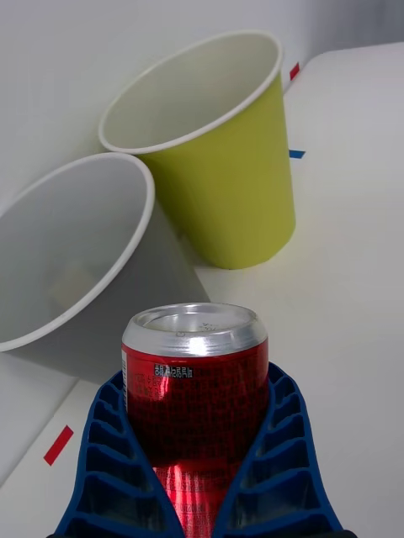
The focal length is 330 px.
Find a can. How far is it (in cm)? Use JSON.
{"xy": [197, 392], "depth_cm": 10.2}
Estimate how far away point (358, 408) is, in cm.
31.7
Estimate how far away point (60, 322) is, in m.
0.214
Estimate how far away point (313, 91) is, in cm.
66.0
